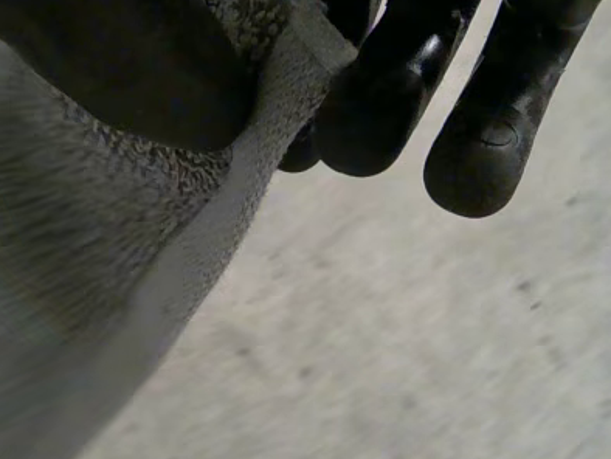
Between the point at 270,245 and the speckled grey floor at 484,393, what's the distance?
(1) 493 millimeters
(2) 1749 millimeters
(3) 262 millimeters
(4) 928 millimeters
(3) 262 millimeters
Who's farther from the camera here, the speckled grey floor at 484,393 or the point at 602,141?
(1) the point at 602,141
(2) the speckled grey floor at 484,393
(1) the point at 602,141
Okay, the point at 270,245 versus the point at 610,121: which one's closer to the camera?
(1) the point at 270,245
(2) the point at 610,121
(1) the point at 270,245
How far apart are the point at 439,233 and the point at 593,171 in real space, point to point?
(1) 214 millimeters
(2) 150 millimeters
(1) 214 millimeters
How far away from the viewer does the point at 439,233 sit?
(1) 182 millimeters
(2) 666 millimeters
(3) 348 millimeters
(2) 666 millimeters
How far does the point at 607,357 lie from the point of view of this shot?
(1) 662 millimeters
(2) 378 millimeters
(1) 662 millimeters
